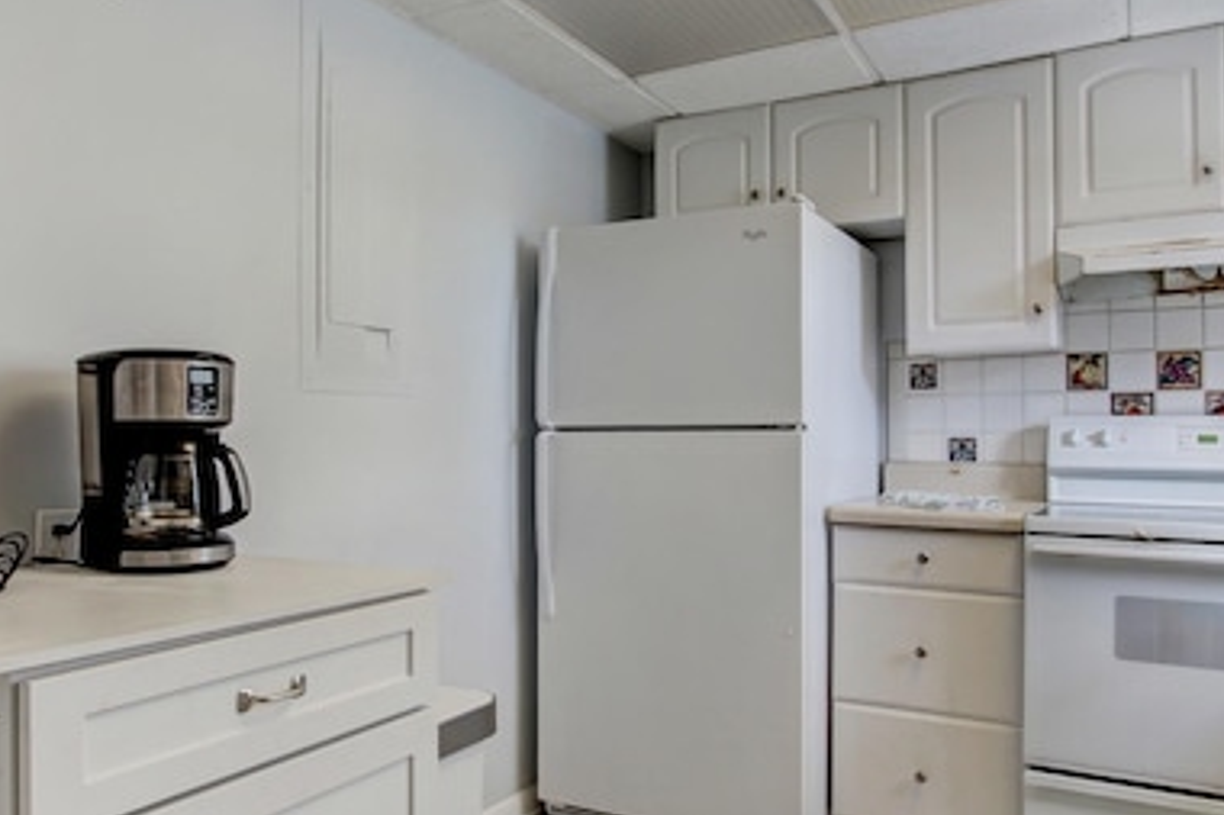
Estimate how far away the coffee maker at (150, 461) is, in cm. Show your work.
Edge pixels: (160, 349), (160, 573)
True size ~ 35.0 cm
Size in the image = 573 - 349 = 224 px
Focal length ~ 960 px
Distance = focal length * true size / size in the image = 960 * 35.0 / 224 = 150.0 cm
